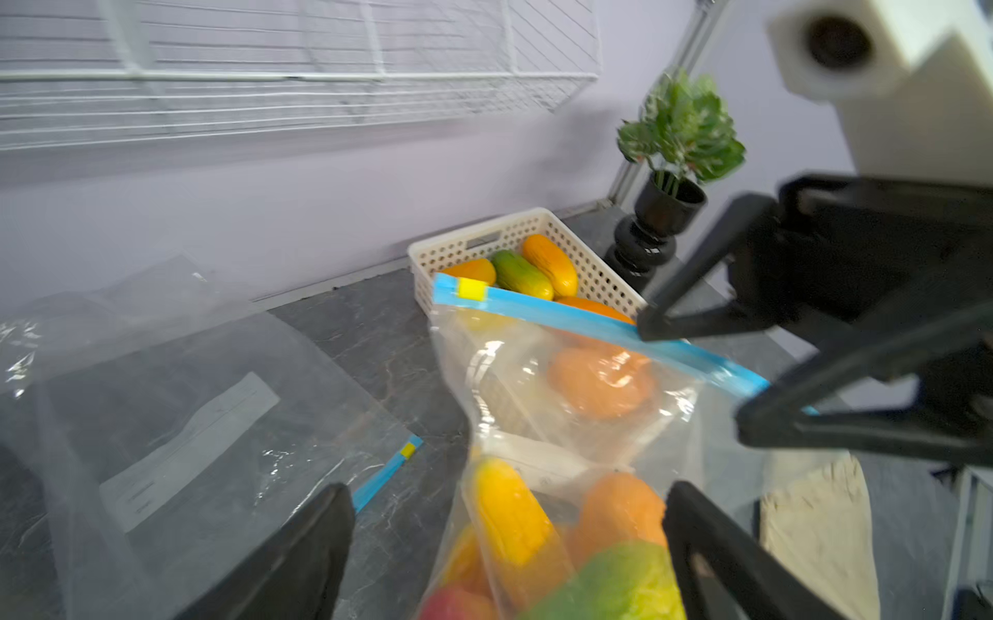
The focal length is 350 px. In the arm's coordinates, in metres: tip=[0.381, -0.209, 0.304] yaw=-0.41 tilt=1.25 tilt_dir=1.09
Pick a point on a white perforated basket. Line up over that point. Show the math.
White perforated basket: pixel (474, 242)
Where the gripper would land: (431, 615)
Gap right in the picture ≈ 0.004 m
Gap up in the picture ≈ 0.397 m
Picture right, in the arm's axes = (cos(yaw), sin(yaw)) = (cos(-0.41), sin(-0.41)) = (0.917, -0.399)
Picture up, in the arm's axes = (-sin(yaw), cos(yaw)) = (0.399, 0.917)
Move = gap right · picture right + gap up · picture up = 0.004 · (0.917, -0.399) + 0.397 · (0.399, 0.917) = (0.162, 0.362) m
Goal = tip + move = (0.381, -0.209) + (0.162, 0.362) = (0.543, 0.153) m
Distance to move = √(0.162² + 0.362²) = 0.397 m
Already lined up (within 0.02 m)? 0.397 ≥ 0.02, so no
